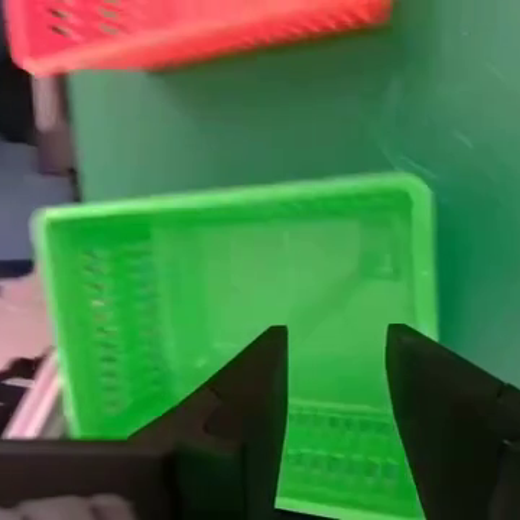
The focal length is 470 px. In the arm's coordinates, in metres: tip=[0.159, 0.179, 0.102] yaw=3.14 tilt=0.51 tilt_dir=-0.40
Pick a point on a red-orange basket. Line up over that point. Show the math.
Red-orange basket: at (72, 35)
Going straight down, the gripper lands at: (427, 268)
Error right in the picture: about -0.138 m
Error up in the picture: about 0.098 m
Picture right, in the arm's axes = (cos(yaw), sin(yaw)) = (cos(3.14), sin(3.14)) = (-1.000, 0.002)
Picture up, in the arm's axes = (-sin(yaw), cos(yaw)) = (-0.002, -1.000)
Move = error right * picture right + error up * picture up = -0.138 * (-1.000, 0.002) + 0.098 * (-0.002, -1.000) = (0.138, -0.098) m
Goal = tip + move = (0.159, 0.179) + (0.138, -0.098) = (0.297, 0.081) m
Distance to move = sqrt(0.138^2 + (-0.098)^2) = 0.169 m
Lined up before the move (within 0.02 m)? 0.169 >= 0.02, so no
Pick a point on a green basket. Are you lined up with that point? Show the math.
Green basket: at (178, 272)
Going straight down, the gripper lands at: (427, 268)
Error right in the picture: about -0.125 m
Error up in the picture: about -0.010 m
Picture right, in the arm's axes = (cos(yaw), sin(yaw)) = (cos(3.14), sin(3.14)) = (-1.000, 0.002)
Picture up, in the arm's axes = (-sin(yaw), cos(yaw)) = (-0.002, -1.000)
Move = error right * picture right + error up * picture up = -0.125 * (-1.000, 0.002) + (-0.010) * (-0.002, -1.000) = (0.125, 0.010) m
Goal = tip + move = (0.159, 0.179) + (0.125, 0.010) = (0.284, 0.189) m
Distance to move = sqrt(0.125^2 + 0.010^2) = 0.125 m
Lined up (within 0.02 m)? 0.125 >= 0.02, so no
